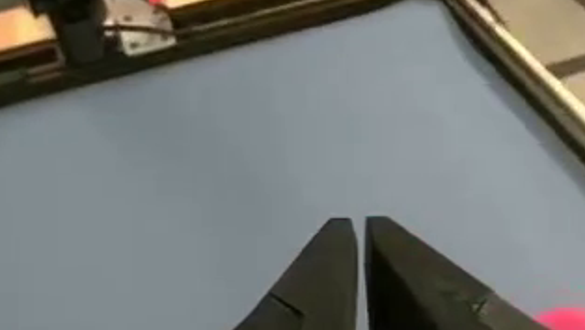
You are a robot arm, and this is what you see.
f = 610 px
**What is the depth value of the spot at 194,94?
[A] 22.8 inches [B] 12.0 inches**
A

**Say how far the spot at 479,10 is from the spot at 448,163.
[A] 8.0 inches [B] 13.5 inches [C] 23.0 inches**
A

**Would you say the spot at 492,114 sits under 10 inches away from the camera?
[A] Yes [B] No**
B

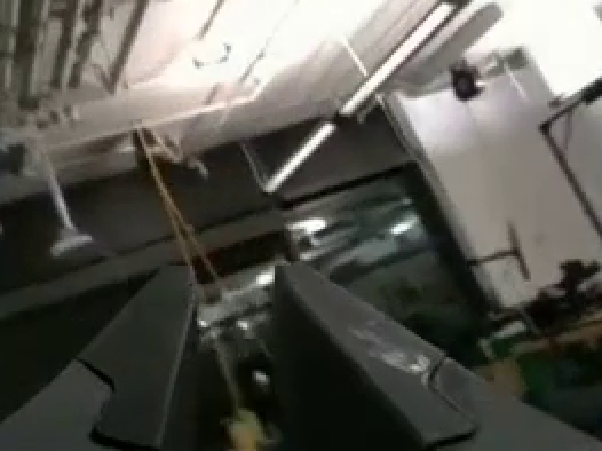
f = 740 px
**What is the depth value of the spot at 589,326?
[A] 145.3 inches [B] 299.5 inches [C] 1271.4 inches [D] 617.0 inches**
A

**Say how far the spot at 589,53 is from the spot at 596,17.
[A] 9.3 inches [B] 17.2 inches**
A

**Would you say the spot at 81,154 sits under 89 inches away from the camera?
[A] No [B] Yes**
A

